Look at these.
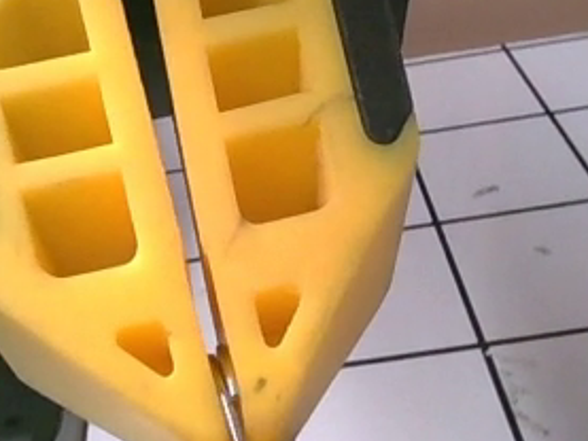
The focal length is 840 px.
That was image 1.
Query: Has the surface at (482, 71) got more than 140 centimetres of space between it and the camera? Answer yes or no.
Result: no
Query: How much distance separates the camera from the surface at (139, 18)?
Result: That's 13.2 centimetres.
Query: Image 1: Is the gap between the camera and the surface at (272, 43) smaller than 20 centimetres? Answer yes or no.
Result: yes
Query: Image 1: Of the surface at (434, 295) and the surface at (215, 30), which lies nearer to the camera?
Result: the surface at (215, 30)
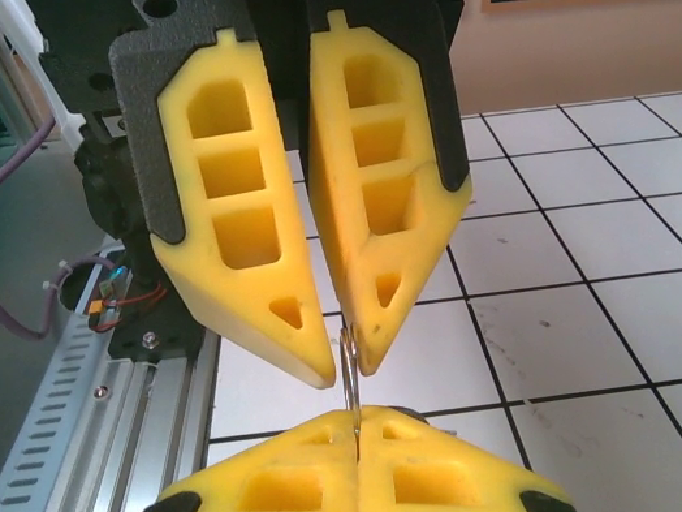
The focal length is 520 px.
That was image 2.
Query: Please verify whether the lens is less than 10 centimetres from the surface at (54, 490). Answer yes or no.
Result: no
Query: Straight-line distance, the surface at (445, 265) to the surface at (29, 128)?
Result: Looks like 58.0 centimetres.
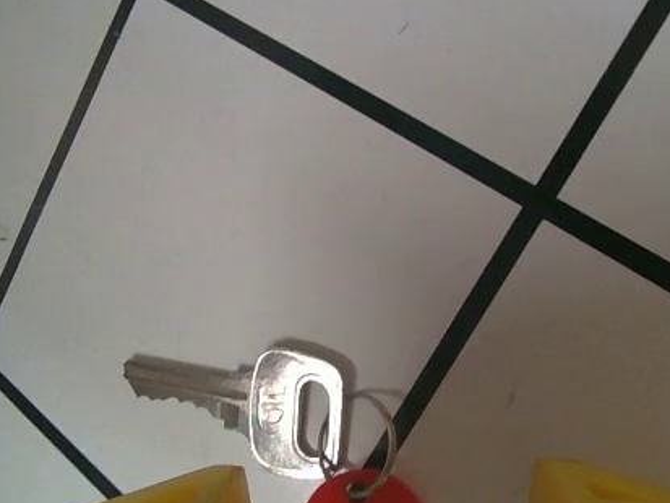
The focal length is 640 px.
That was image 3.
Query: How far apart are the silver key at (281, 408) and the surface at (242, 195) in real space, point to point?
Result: Estimated: 4.2 centimetres.
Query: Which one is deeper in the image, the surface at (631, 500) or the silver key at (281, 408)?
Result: The farther one is the silver key at (281, 408).
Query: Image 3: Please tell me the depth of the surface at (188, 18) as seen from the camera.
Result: Approximately 13.6 centimetres.
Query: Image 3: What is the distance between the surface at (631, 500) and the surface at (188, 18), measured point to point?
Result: Around 12.0 centimetres, point to point.
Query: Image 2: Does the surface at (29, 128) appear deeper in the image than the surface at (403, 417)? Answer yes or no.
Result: yes
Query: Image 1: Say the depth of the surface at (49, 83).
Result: I'd estimate 8.8 centimetres.
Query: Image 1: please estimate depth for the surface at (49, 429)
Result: 40.1 centimetres or so.
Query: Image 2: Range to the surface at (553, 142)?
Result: Roughly 58.2 centimetres from the viewpoint.
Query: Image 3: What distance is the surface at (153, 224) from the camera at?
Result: Roughly 13.9 centimetres.
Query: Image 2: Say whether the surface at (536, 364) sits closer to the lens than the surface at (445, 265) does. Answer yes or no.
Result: yes
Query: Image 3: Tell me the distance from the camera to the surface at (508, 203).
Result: 10.6 centimetres or so.
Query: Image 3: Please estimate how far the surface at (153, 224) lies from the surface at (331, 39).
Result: It's about 5.4 centimetres.
